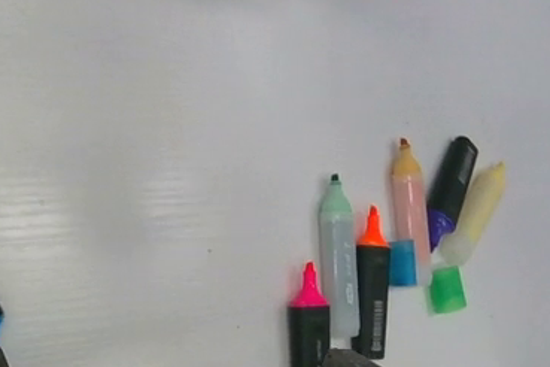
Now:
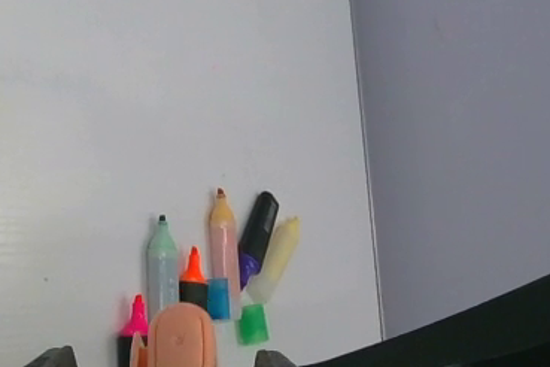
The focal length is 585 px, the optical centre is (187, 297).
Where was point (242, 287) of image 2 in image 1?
[432, 248]
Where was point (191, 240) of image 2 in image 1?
[370, 199]
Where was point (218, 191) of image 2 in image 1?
[401, 142]
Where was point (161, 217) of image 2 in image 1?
[334, 176]
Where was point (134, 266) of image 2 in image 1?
[305, 231]
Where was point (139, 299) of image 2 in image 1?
[310, 267]
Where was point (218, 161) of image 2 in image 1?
[400, 107]
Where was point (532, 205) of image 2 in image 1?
out of view
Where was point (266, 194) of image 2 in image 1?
[461, 140]
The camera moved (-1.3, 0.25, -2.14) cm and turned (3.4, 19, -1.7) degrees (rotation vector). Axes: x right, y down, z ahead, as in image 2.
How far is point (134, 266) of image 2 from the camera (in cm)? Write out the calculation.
Match in image 1: (305, 231)
Lens distortion: small
Without the rotation = (305, 231) rotated by (-3.4, -19, 1.7) degrees = (110, 267)
Disparity in x = 110 - 134 = -24 px
Pixels from centre = 110 - 187 = -77 px
Depth = (focal length · move right - pixels from centre · move ahead) / disparity = (585 · (-1.3) - (-77) · (-2.14)) / (-24) = (-760.5 - 164.78) / (-24) = -925.28 / (-24) = 38.6 cm
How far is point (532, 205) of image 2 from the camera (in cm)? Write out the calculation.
Match in image 1: out of view, so can't triangulate
Depth ≈ 64.1 cm
